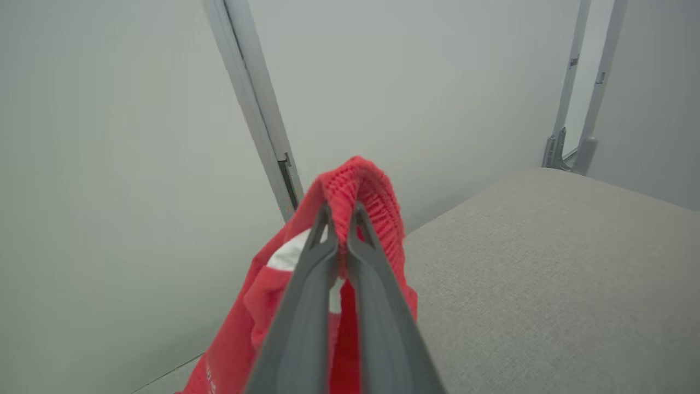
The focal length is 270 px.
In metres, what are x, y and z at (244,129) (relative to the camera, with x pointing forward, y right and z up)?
(0.512, -0.201, 0.116)

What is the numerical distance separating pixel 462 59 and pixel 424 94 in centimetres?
13.8

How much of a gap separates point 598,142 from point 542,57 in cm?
36.2

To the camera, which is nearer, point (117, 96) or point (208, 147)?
point (117, 96)

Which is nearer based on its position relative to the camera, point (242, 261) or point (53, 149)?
point (53, 149)

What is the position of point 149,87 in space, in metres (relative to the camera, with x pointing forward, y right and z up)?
(0.418, -0.322, 0.166)

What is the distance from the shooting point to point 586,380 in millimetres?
252

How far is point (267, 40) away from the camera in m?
0.471

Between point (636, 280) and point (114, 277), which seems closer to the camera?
point (636, 280)

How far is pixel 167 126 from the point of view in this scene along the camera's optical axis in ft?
1.479

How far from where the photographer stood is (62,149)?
39.4 centimetres

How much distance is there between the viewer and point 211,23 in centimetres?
42.6

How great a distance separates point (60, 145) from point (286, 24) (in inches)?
16.38

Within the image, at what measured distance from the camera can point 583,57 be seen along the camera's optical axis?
2.690 ft

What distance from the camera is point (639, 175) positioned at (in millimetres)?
787

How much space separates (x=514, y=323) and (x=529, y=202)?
0.281 metres

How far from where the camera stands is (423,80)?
0.644 m

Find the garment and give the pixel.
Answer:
[361,174]
